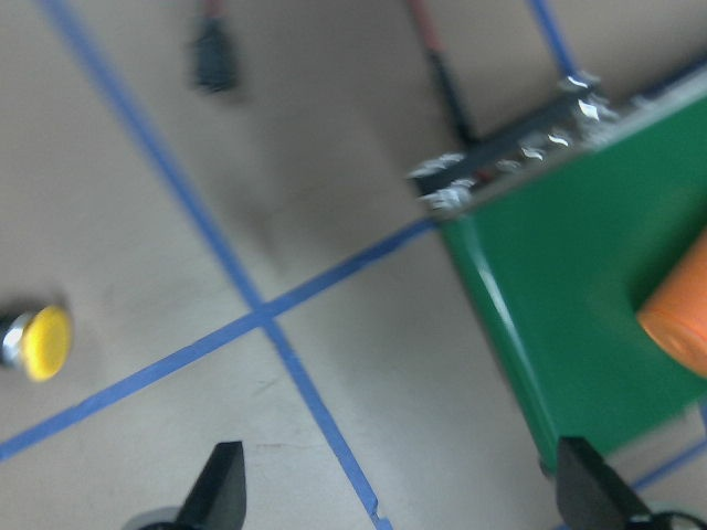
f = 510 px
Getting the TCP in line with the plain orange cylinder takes 6 inches to the right and 1 inch up.
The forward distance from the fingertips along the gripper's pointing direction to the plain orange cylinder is 4 inches.
